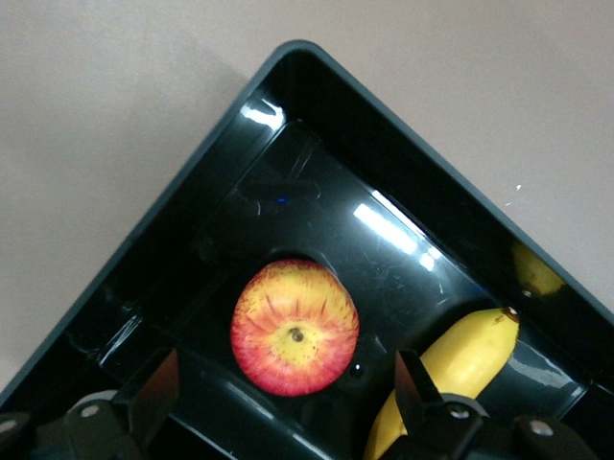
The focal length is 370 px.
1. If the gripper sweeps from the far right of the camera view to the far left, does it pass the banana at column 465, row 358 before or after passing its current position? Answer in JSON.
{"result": "before"}
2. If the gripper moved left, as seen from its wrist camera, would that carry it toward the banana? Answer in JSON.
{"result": "no"}
